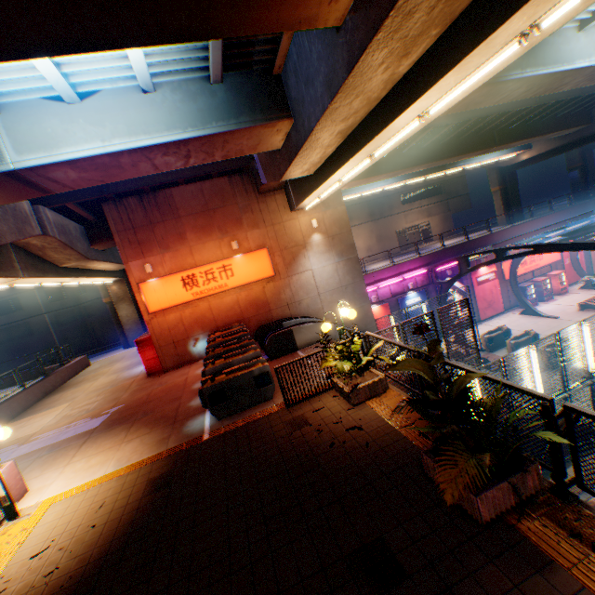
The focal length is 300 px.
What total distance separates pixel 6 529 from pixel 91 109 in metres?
9.77

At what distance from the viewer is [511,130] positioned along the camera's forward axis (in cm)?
2458

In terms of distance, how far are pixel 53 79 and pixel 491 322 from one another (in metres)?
29.6

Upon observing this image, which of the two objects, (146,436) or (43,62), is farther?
(146,436)

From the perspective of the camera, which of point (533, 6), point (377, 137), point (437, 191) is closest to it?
point (533, 6)

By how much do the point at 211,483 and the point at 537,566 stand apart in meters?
5.16

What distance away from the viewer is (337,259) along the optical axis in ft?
57.5

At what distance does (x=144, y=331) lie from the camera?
27.3 meters

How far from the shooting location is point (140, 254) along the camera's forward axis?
1478 cm

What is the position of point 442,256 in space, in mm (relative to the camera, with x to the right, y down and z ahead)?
(11967, -3403, 24469)

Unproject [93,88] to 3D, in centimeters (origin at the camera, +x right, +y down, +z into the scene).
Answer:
(-504, -516, 735)

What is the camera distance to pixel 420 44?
5.30 m

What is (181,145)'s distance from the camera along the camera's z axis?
8.28 m

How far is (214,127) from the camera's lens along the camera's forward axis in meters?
8.16

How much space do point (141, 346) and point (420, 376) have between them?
13925mm

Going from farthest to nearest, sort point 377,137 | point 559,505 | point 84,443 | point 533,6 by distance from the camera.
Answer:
point 84,443 → point 377,137 → point 533,6 → point 559,505

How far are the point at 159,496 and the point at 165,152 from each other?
8.51 metres

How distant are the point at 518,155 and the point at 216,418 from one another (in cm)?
4162

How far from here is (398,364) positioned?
4.26 m

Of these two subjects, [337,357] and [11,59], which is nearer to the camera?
[11,59]

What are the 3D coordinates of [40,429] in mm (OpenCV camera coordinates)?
(-10585, 5417, 12250)

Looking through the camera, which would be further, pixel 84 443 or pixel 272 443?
pixel 84 443

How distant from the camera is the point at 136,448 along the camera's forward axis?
826 centimetres
